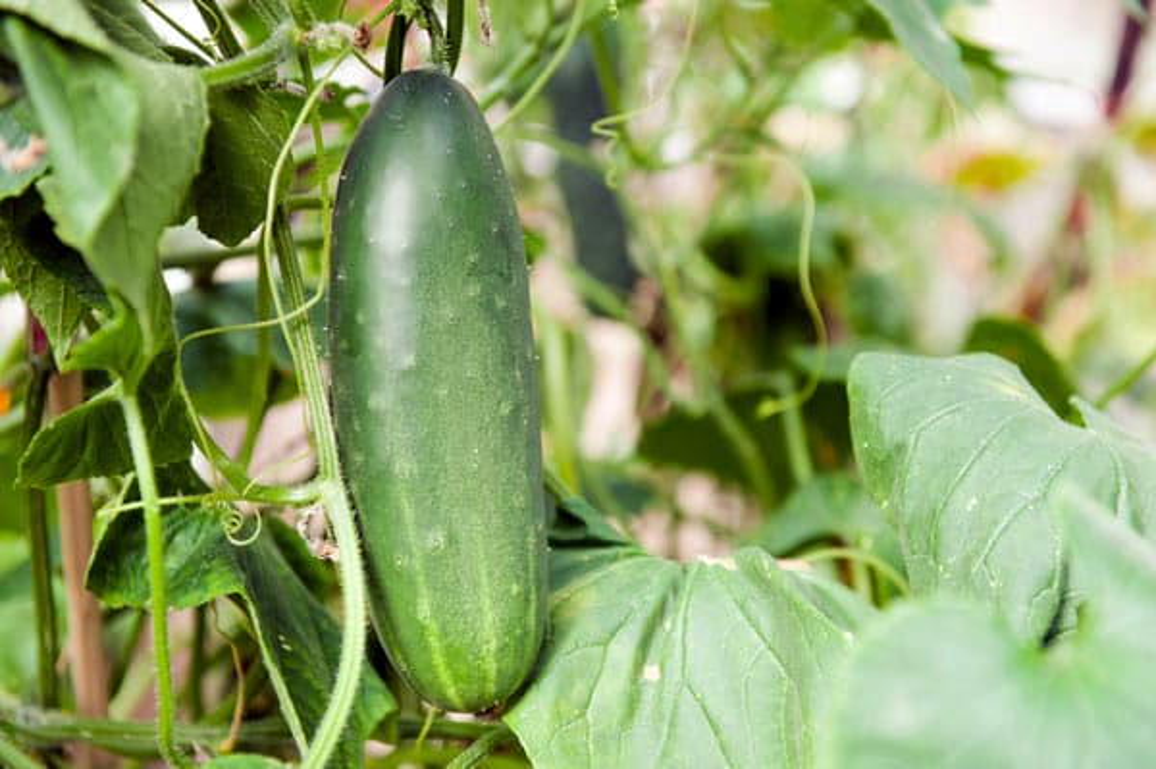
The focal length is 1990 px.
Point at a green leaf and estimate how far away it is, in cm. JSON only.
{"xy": [108, 434], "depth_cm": 58.8}
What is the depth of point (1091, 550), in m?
0.464
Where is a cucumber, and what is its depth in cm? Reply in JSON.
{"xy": [440, 394], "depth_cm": 57.2}
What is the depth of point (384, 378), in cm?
57.0
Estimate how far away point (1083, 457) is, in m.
0.595
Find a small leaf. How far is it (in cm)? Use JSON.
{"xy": [114, 157], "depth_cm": 48.0}
